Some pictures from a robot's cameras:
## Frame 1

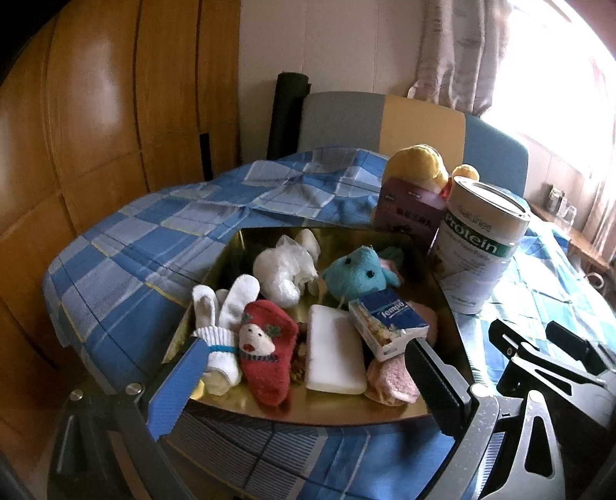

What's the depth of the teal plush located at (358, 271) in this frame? Around 25.8 centimetres.
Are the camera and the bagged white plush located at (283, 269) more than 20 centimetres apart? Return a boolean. True
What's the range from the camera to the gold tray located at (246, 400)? Around 19.5 centimetres.
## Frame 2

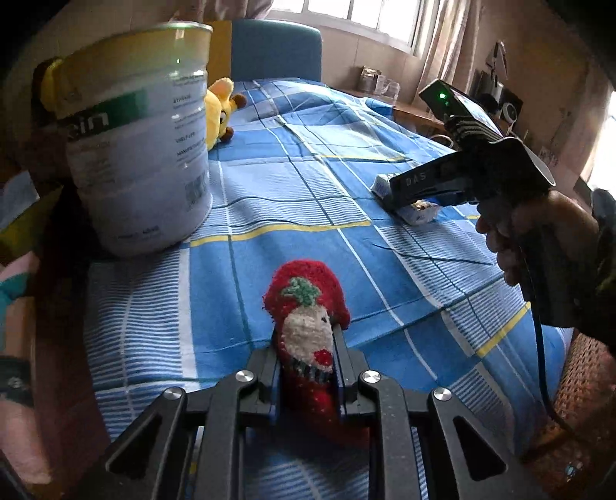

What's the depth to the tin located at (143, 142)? Around 10.0 centimetres.
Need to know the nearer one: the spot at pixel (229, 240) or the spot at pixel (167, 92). The spot at pixel (167, 92).
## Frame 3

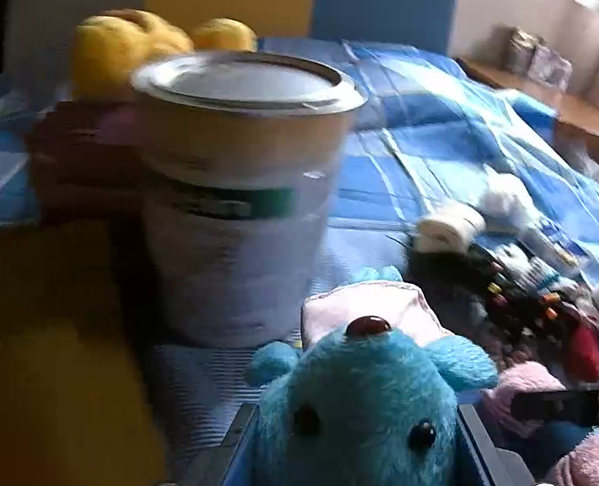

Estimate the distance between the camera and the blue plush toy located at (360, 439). Around 9.6 centimetres.
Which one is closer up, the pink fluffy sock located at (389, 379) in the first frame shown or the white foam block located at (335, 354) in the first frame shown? The pink fluffy sock.
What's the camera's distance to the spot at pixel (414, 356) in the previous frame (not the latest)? Around 12.9 centimetres.
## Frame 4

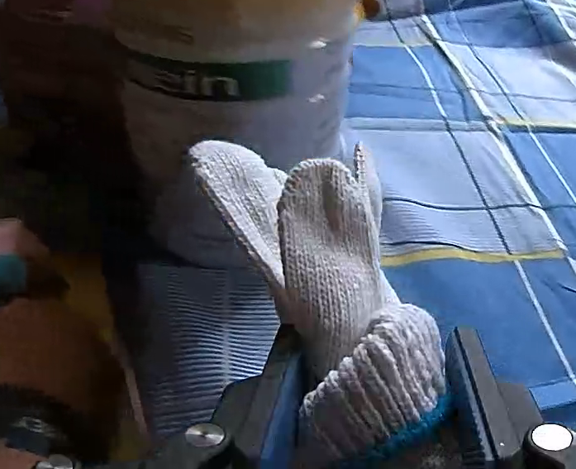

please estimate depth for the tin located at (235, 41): Around 19.0 centimetres.
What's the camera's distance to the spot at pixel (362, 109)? Around 40.2 centimetres.
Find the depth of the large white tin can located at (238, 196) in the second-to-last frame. Around 19.8 centimetres.
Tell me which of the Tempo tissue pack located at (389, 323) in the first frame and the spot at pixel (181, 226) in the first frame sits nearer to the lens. The Tempo tissue pack located at (389, 323) in the first frame.
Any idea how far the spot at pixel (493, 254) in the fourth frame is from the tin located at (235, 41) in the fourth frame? Around 19.9 centimetres.
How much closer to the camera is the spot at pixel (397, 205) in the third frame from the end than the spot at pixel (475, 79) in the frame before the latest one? 86.7 centimetres.
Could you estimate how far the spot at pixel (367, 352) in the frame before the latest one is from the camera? Around 10.6 centimetres.
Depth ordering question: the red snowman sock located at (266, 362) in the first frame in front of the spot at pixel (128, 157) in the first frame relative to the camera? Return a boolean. True
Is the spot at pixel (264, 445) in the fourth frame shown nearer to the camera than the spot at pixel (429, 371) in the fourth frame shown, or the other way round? The spot at pixel (264, 445) in the fourth frame shown.
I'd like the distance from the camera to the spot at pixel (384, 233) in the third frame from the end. Around 21.3 centimetres.
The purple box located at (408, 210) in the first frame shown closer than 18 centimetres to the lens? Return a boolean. False
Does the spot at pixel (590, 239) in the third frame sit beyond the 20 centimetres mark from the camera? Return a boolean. True
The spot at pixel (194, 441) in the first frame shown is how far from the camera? Around 15.5 centimetres.
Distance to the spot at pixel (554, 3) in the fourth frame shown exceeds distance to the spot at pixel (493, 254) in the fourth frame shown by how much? Around 24.0 centimetres.
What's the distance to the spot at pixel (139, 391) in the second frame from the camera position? Around 8.7 centimetres.
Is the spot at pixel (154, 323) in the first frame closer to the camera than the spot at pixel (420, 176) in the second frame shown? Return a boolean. False
